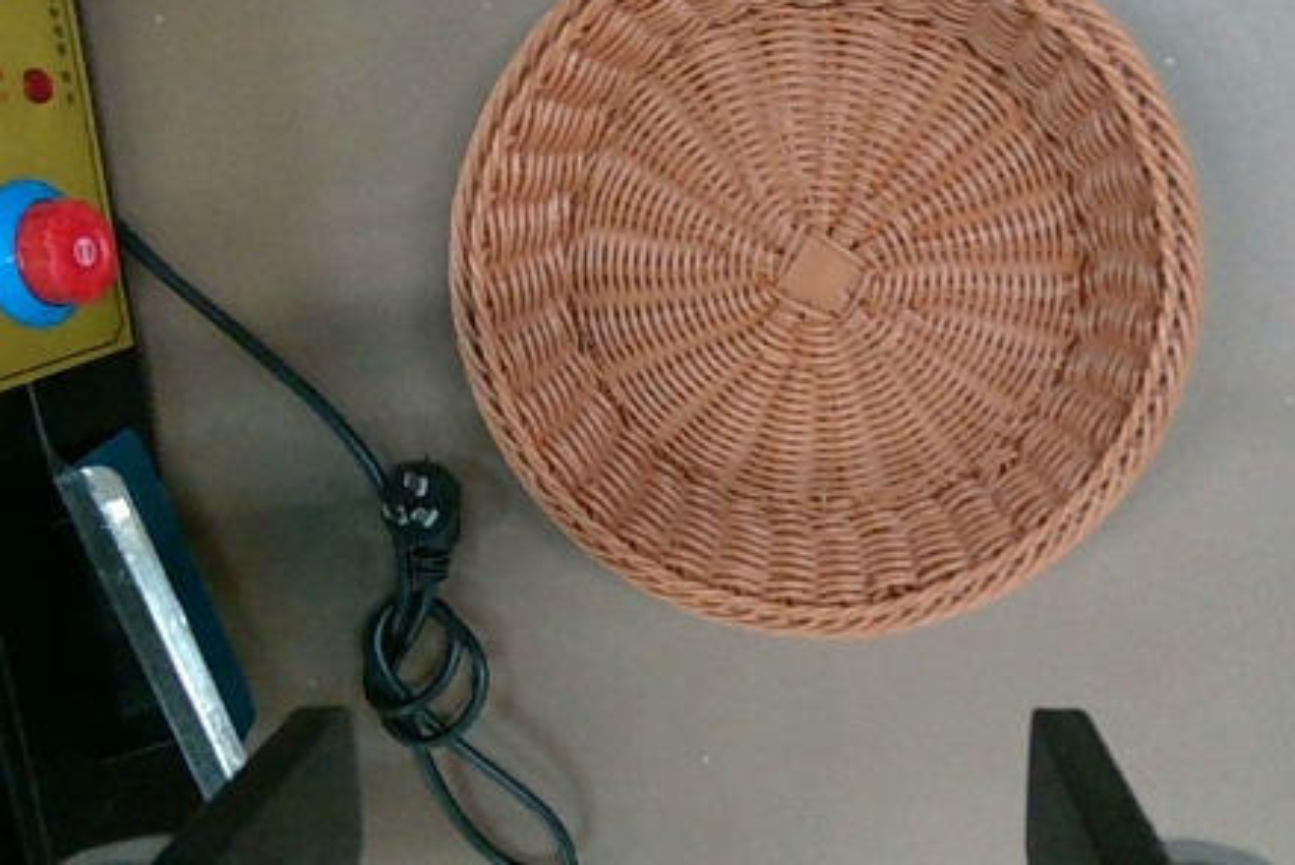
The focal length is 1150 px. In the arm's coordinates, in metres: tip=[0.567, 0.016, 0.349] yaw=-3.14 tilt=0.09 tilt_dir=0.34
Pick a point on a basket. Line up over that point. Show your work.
Basket: at (827, 258)
Spot straight below the gripper: (819, 330)
Gap right in the image ≈ 0.003 m
Gap up in the image ≈ 0.031 m
Image right, in the arm's axes = (cos(yaw), sin(yaw)) = (cos(-3.14), sin(-3.14)) = (-1.000, -0.002)
Image up, in the arm's axes = (-sin(yaw), cos(yaw)) = (0.002, -1.000)
Move = gap right * image right + gap up * image up = 0.003 * (-1.000, -0.002) + 0.031 * (0.002, -1.000) = (-0.003, -0.031) m
New position = tip + move = (0.567, 0.016) + (-0.003, -0.031) = (0.564, -0.015) m
Distance to move = sqrt((-0.003)^2 + (-0.031)^2) = 0.031 m
Lined up before the move (within 0.02 m)? 0.031 >= 0.02, so no
